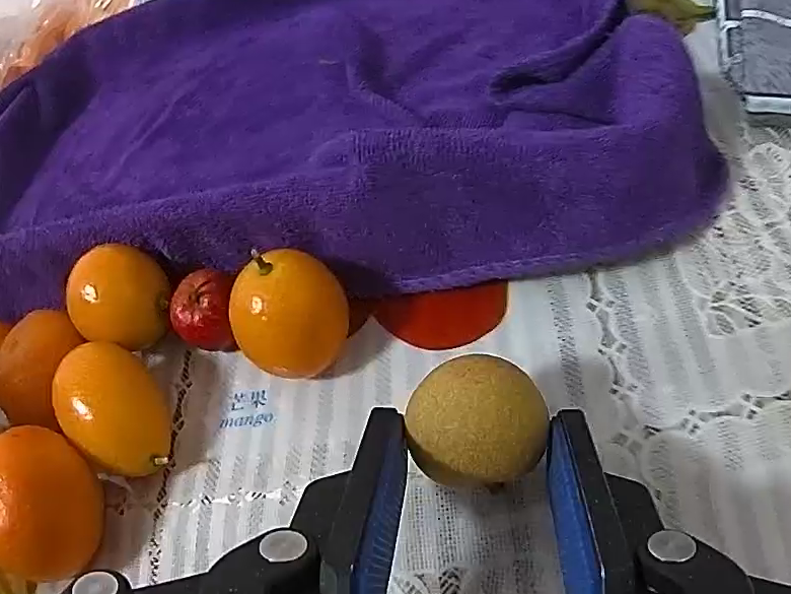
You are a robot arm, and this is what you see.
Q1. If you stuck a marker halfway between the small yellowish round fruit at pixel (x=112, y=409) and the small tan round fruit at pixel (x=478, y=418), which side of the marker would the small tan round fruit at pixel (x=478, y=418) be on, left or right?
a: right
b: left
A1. a

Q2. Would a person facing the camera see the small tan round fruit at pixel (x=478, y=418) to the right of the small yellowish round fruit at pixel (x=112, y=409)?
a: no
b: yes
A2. a

